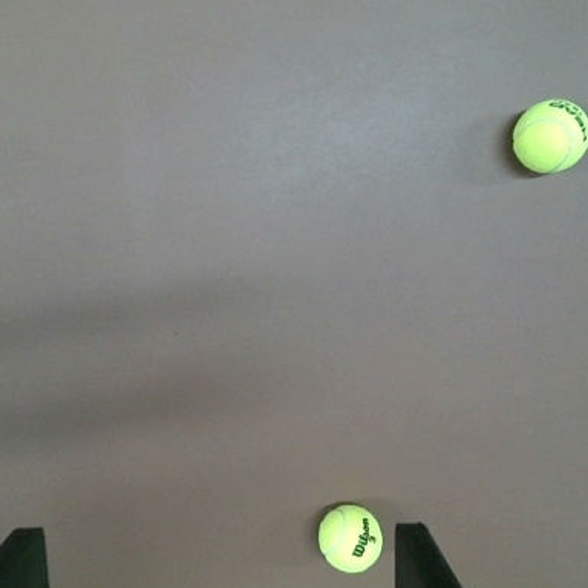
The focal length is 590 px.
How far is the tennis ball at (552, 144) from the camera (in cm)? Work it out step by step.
Physical size ≈ 6.5 cm
Edge pixels: (552, 100), (552, 172)
Size in the image = 172 - 100 = 72 px
Depth = focal length * physical size / size in the image = 590 * 6.5 / 72 = 53.3 cm
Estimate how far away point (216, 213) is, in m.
0.60
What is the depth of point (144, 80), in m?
0.58
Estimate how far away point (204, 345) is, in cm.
63.2
